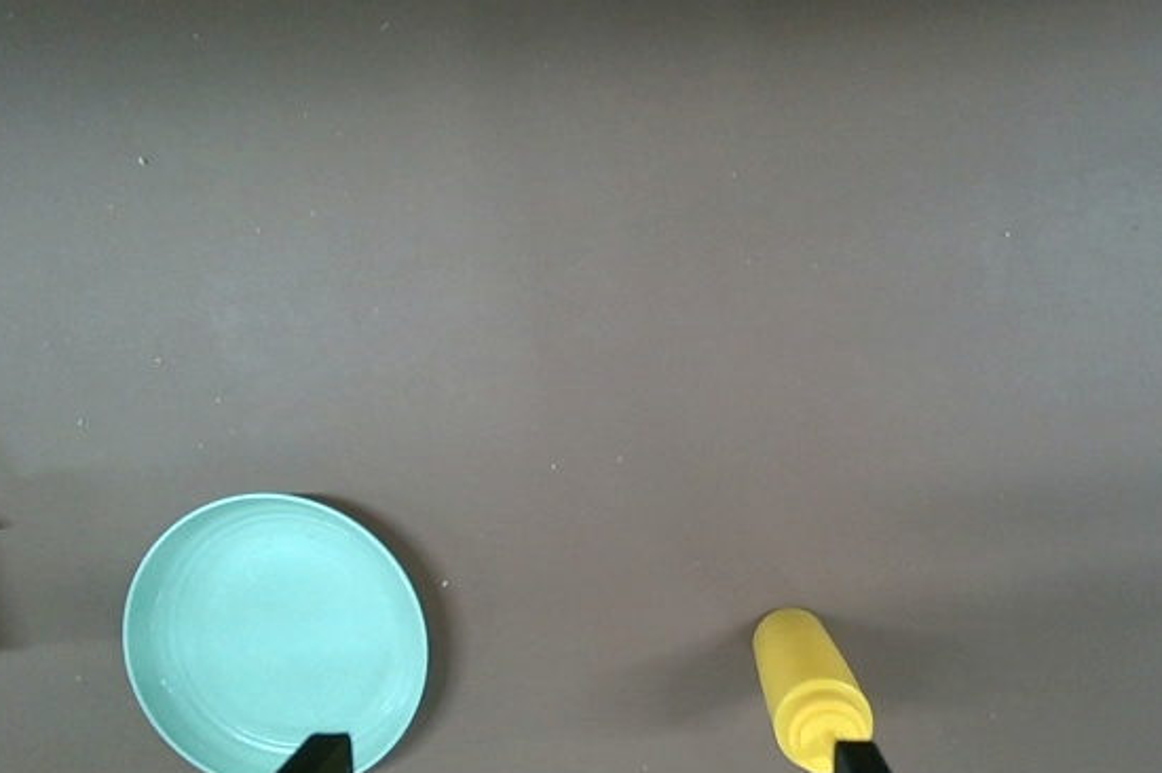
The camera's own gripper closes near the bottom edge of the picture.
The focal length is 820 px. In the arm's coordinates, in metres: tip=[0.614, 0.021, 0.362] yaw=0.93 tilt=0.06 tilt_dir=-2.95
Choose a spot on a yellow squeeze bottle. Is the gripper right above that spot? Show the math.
Yellow squeeze bottle: at (814, 700)
Spot straight below the gripper: (657, 509)
Offset right in the image ≈ 0.078 m
Offset up in the image ≈ -0.075 m
Image right, in the arm's axes = (cos(yaw), sin(yaw)) = (cos(0.93), sin(0.93)) = (0.598, 0.802)
Image up, in the arm's axes = (-sin(yaw), cos(yaw)) = (-0.802, 0.598)
Move = offset right · image right + offset up · image up = 0.078 · (0.598, 0.802) + (-0.075) · (-0.802, 0.598) = (0.107, 0.018) m
Goal = tip + move = (0.614, 0.021) + (0.107, 0.018) = (0.721, 0.039) m
Length of the move = √(0.107² + 0.018²) = 0.109 m
Lined up (within 0.02 m)? 0.109 ≥ 0.02, so no
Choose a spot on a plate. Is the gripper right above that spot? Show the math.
Plate: at (275, 630)
Spot straight below the gripper: (657, 509)
Offset right in the image ≈ -0.255 m
Offset up in the image ≈ -0.078 m
Image right, in the arm's axes = (cos(yaw), sin(yaw)) = (cos(0.93), sin(0.93)) = (0.598, 0.802)
Image up, in the arm's axes = (-sin(yaw), cos(yaw)) = (-0.802, 0.598)
Move = offset right · image right + offset up · image up = -0.255 · (0.598, 0.802) + (-0.078) · (-0.802, 0.598) = (-0.090, -0.251) m
Goal = tip + move = (0.614, 0.021) + (-0.090, -0.251) = (0.524, -0.230) m
Length of the move = √((-0.090)² + (-0.251)²) = 0.267 m
Lined up (within 0.02 m)? 0.267 ≥ 0.02, so no
